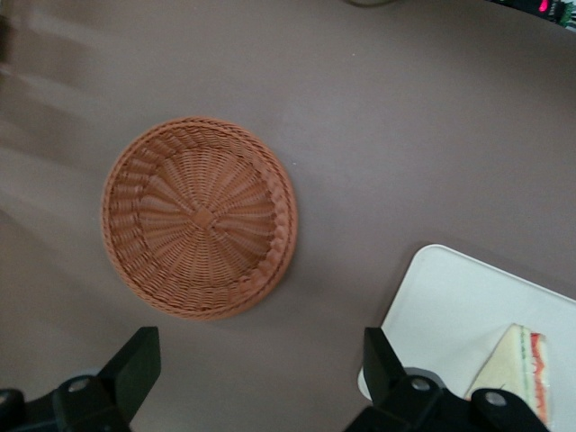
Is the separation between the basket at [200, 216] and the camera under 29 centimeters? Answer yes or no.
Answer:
no
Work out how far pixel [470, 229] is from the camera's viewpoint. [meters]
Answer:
0.517 meters
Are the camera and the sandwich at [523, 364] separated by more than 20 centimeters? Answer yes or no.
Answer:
yes
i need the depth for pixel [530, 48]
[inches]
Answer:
19.4 inches
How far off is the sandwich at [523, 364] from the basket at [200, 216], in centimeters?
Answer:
51.7 centimeters
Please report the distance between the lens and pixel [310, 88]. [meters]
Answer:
0.524 meters
